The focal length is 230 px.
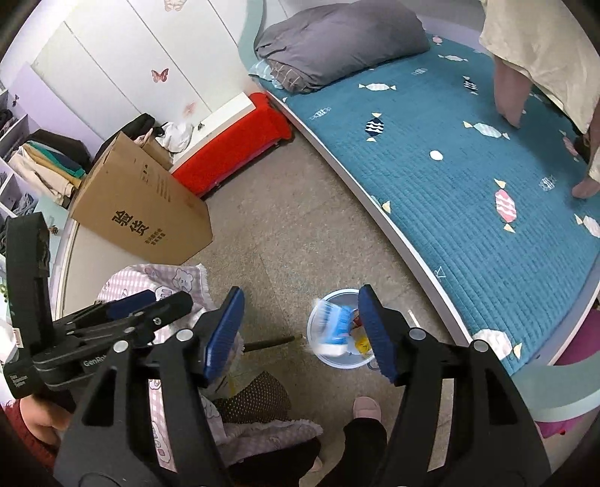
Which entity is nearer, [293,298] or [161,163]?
[293,298]

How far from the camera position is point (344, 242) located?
1.042 meters

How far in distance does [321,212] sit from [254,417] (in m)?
0.949

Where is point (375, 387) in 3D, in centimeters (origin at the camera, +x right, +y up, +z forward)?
(28.1, -60.5, 70.6)

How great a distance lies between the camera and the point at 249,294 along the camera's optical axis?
1.105 m

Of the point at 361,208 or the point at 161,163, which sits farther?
the point at 161,163

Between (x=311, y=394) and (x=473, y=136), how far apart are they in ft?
3.688

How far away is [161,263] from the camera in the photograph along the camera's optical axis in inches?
51.36

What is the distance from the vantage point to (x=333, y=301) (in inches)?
28.44

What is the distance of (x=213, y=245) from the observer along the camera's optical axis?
135.2cm

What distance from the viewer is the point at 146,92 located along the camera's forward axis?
1.067 meters

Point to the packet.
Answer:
(332, 328)

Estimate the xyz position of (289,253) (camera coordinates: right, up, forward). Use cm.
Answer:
(-6.5, -11.1, 112.7)

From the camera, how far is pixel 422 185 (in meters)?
0.556

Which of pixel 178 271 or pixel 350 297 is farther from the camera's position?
pixel 350 297

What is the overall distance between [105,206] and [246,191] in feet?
2.910

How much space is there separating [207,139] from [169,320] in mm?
1382

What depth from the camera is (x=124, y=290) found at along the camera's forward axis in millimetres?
414
